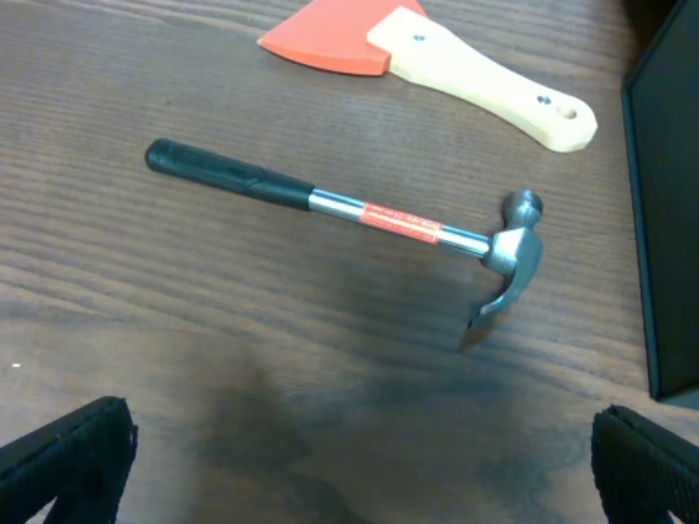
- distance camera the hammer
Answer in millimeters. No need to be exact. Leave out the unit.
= 195
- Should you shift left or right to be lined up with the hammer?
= right
